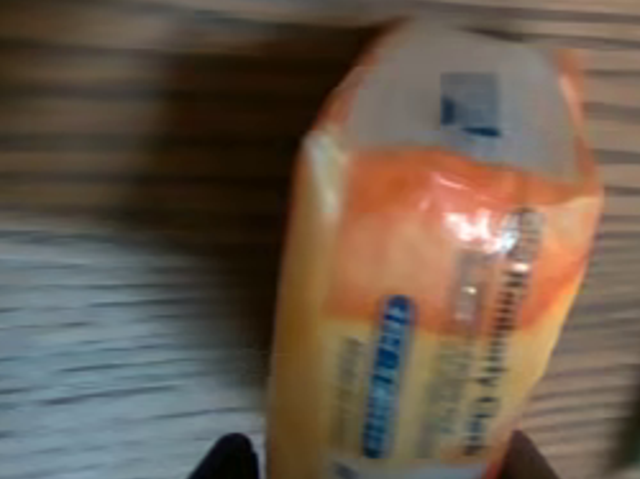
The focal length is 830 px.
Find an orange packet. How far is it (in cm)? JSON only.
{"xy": [421, 285], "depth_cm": 6.6}
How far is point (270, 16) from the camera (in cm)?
10.4
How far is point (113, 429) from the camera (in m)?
0.121
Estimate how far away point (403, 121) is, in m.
0.070
